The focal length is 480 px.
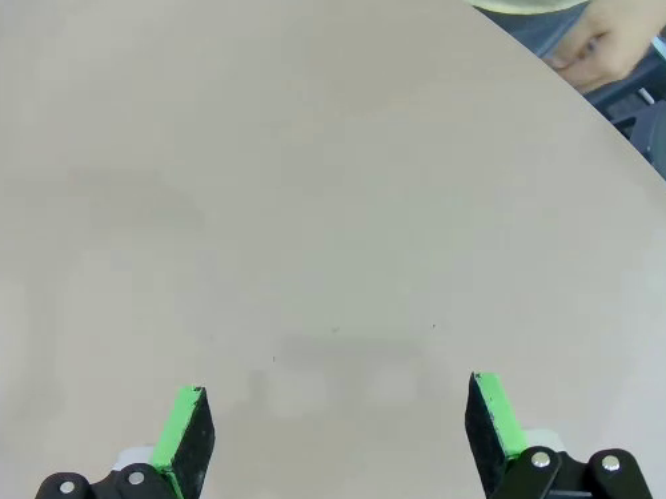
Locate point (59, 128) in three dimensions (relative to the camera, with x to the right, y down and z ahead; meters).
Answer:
(-0.164, -0.073, 0.252)

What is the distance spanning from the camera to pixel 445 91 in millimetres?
292

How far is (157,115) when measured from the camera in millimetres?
262

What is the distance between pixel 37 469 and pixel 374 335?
0.212 m

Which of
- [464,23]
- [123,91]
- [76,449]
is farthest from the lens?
[464,23]

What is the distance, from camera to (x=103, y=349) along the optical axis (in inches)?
9.41

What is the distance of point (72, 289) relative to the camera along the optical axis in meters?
0.241

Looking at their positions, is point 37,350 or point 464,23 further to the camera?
point 464,23

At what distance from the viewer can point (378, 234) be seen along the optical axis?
0.891 feet

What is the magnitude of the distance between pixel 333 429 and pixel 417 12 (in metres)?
0.269

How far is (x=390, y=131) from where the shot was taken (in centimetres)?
28.2

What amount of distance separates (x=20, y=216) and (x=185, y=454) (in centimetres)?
21.3

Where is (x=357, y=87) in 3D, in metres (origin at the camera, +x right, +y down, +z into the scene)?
(0.016, -0.099, 0.283)

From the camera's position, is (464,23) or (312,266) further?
(464,23)

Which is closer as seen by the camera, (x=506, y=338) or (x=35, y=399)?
(x=35, y=399)

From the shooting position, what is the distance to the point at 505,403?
0.360ft

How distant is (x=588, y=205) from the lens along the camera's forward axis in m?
0.296

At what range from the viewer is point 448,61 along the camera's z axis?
0.970 feet

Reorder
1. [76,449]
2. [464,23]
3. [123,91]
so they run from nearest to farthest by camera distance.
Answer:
[76,449]
[123,91]
[464,23]

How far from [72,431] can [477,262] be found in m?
0.253

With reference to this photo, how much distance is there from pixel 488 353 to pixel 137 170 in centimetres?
22.9

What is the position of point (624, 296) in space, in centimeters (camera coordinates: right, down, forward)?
(20.1, 3.3, 29.2)
